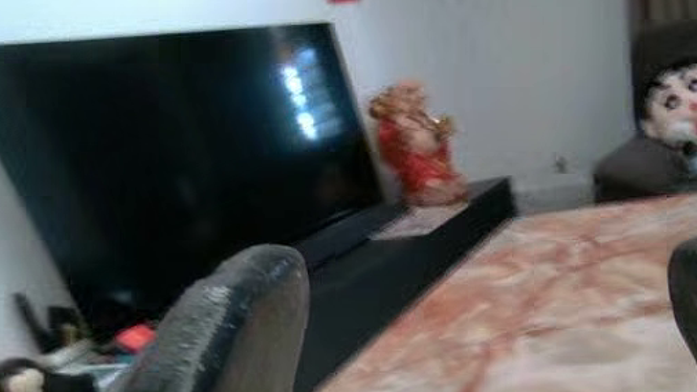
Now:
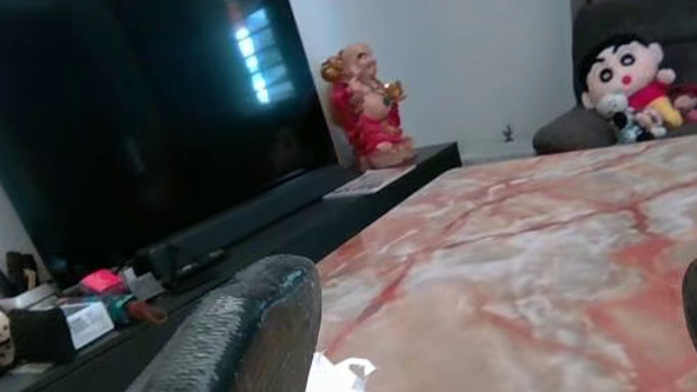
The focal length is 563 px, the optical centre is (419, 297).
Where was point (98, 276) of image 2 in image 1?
[135, 332]
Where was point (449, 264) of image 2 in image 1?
[539, 363]
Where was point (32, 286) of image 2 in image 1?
[72, 342]
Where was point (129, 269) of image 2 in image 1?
hidden
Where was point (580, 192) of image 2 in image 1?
hidden
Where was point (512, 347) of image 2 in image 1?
out of view
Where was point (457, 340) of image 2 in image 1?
out of view
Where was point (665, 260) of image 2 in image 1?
out of view
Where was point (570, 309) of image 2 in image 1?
out of view
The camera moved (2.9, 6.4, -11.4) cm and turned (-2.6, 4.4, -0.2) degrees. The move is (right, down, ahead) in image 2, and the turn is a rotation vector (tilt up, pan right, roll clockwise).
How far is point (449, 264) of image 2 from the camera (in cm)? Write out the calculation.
Match in image 1: (539, 363)
Lens distortion: small
Without the rotation = (539, 363) rotated by (2.6, -4.4, 0.2) degrees = (494, 337)
Parallax in y = 337 - 264 = 73 px
Pixels from centre = 337 - 297 = 40 px
Depth = (focal length * move down - pixels from centre * move ahead) / parallax = (563 * 6.4 - 40 * (-11.4)) / 73 = (3603.2 - (-456)) / 73 = 4059.2 / 73 = 55.6 cm
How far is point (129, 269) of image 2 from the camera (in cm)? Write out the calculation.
Match in image 1: hidden, so can't triangulate
Depth ~ 128.3 cm
